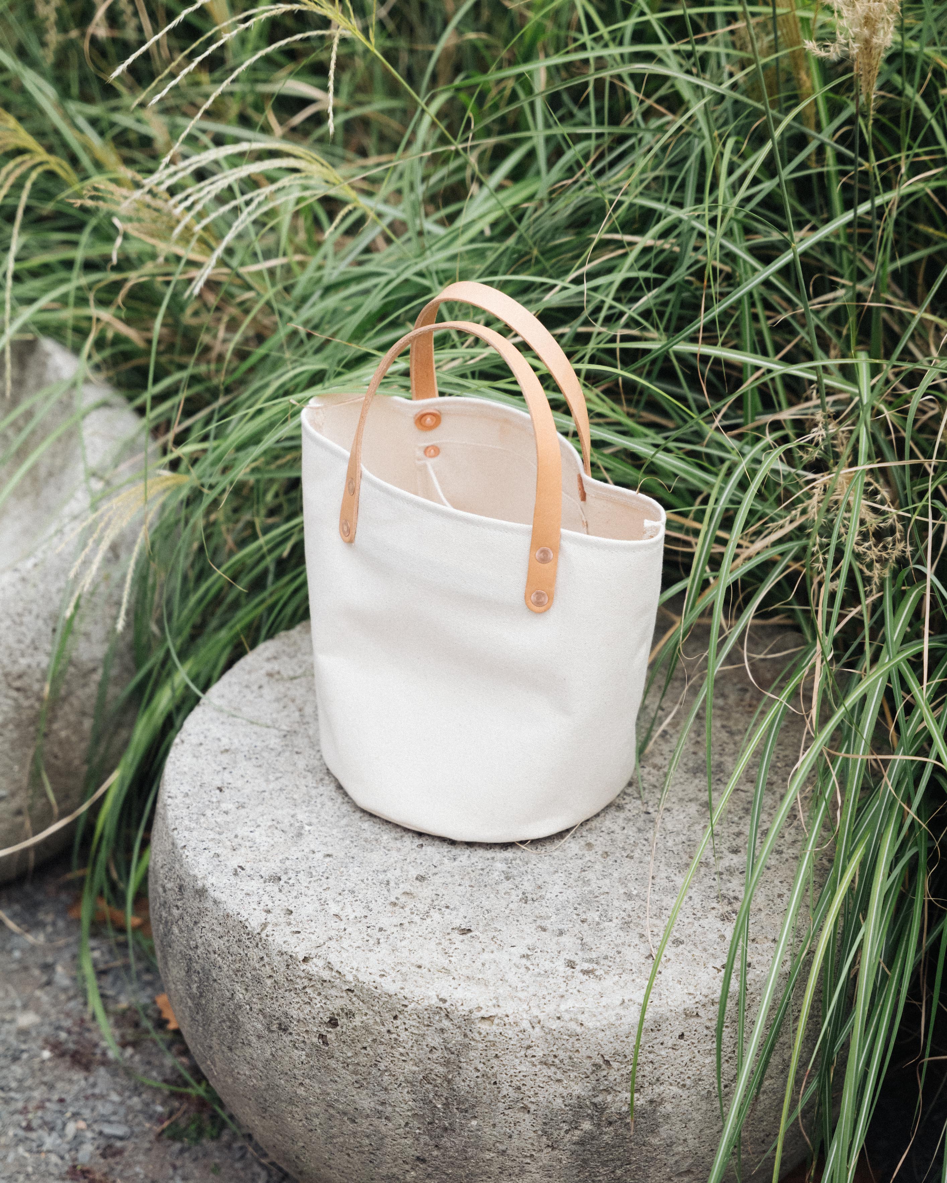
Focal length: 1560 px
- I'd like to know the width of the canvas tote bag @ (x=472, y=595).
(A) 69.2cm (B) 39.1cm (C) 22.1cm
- C
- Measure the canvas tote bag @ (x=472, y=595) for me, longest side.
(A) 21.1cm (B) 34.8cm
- B
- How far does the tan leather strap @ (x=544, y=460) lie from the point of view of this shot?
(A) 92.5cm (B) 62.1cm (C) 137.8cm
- A
